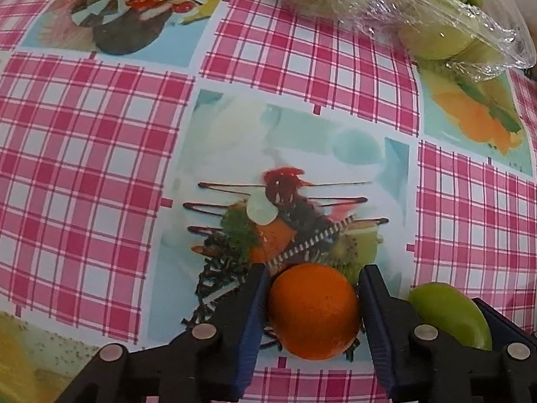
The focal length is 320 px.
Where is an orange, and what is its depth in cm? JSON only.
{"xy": [312, 301], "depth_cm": 10.2}
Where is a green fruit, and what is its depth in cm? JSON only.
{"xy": [443, 306], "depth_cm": 12.5}
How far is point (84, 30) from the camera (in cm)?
12.7
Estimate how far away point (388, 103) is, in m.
0.17
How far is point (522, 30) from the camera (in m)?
0.17
